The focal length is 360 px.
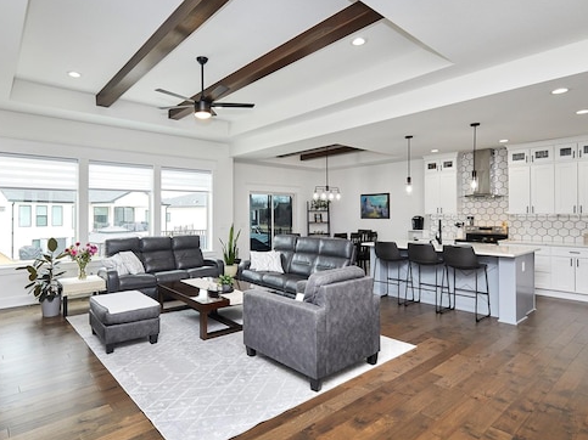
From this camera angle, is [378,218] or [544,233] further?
[378,218]

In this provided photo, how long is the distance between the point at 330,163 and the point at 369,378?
25.0ft

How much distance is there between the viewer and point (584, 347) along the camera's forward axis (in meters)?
4.29

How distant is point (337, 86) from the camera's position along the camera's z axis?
203 inches

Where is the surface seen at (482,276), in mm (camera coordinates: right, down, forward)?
(2655, 799, 5484)

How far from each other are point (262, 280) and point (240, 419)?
10.8 ft

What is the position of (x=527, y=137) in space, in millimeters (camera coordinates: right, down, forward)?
(3908, -1400, 6513)

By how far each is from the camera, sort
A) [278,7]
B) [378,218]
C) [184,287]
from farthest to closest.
[378,218] → [184,287] → [278,7]

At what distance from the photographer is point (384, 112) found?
511 cm

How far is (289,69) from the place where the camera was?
470 centimetres

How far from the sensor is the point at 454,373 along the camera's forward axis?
349 centimetres

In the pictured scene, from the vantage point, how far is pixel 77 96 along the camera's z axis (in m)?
5.25

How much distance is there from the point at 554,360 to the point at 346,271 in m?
2.30

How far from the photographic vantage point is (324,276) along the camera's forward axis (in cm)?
318

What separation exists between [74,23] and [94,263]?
158 inches

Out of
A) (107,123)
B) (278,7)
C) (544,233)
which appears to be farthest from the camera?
(544,233)

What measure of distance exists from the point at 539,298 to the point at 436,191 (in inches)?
108

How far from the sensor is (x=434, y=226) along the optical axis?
8.73 metres

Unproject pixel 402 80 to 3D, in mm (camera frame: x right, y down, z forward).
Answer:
(1262, -1657, 4386)

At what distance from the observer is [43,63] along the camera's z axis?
4210mm

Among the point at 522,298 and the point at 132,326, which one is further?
the point at 522,298

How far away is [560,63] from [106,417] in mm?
5005

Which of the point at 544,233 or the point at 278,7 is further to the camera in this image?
the point at 544,233
